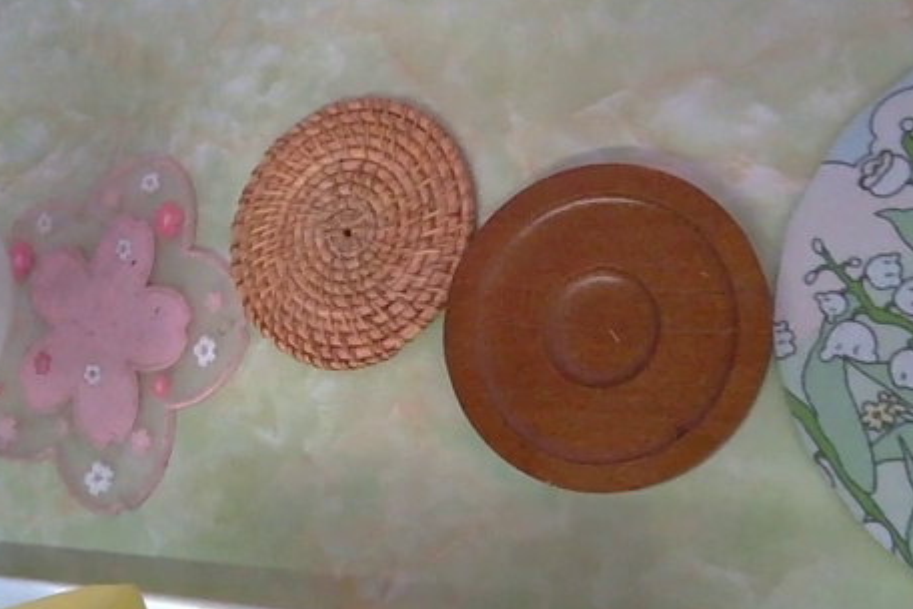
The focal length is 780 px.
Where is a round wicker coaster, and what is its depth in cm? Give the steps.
Position in the image: (353, 225)
Opposite edges: (298, 359), (401, 103)
Size in the image = sqrt((401 - 298)**2 + (359 - 103)**2) = 276 px
Real size ~ 10.7 cm
Distance = focal length * real size / size in the image = 780 * 10.7 / 276 = 30.2 cm
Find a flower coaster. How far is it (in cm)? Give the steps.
Position in the image: (131, 327)
Opposite edges: (15, 458), (193, 196)
Size in the image = sqrt((193 - 15)**2 + (458 - 196)**2) = 317 px
Real size ~ 14.5 cm
Distance = focal length * real size / size in the image = 780 * 14.5 / 317 = 35.7 cm
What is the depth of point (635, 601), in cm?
24.8
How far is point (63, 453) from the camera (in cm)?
34.0
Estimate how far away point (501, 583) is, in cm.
26.3
